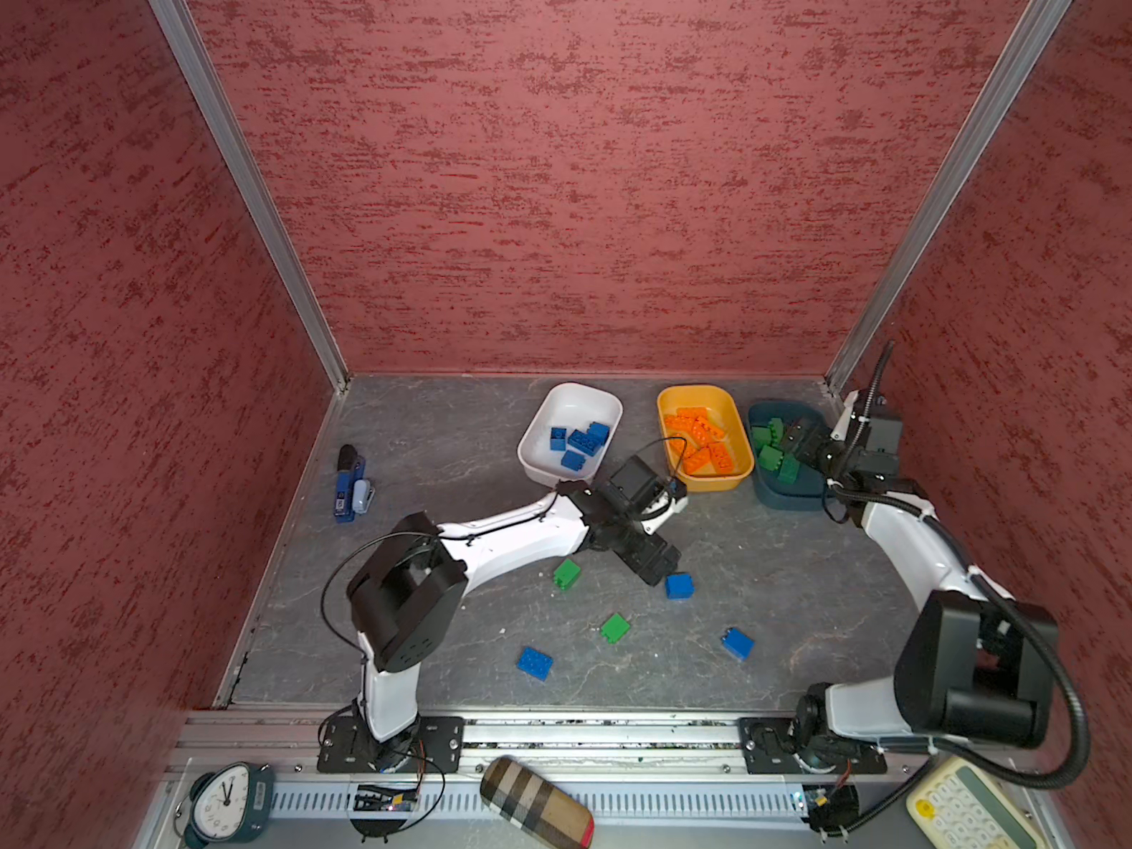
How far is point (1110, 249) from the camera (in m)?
0.647
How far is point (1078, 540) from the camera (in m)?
0.683
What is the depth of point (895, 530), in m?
0.571
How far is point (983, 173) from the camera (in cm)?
85.3
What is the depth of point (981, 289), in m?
0.850
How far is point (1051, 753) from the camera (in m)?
0.721
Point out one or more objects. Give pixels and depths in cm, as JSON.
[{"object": "blue lego", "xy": [535, 662], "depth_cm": 81.3}, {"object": "green lego large", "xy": [566, 572], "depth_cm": 90.4}, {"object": "green lego lowest", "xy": [616, 627], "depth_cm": 85.9}, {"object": "blue lego", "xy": [738, 642], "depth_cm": 85.6}]
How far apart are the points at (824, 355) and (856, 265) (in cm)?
24.3
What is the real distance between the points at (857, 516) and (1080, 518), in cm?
31.7
